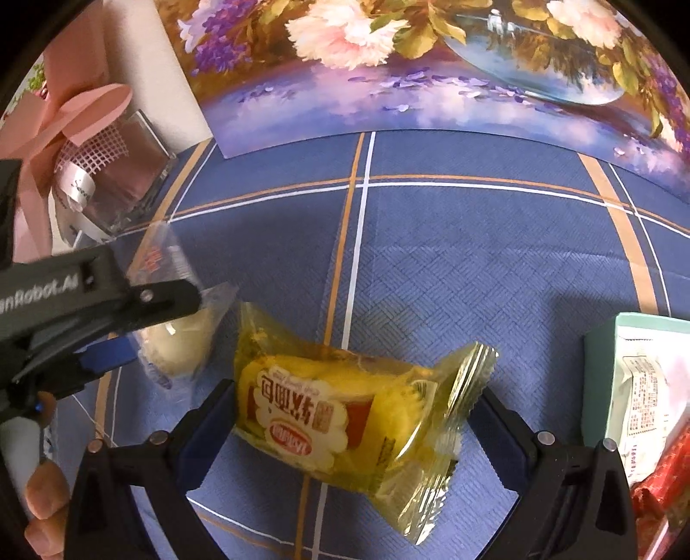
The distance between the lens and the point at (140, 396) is 149 millimeters.
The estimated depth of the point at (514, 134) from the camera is 157 millimeters.
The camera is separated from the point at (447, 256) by 135 millimeters.
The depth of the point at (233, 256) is 172 millimeters.
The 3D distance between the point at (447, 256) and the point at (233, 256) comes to 140 millimeters.
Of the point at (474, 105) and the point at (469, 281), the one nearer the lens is the point at (469, 281).
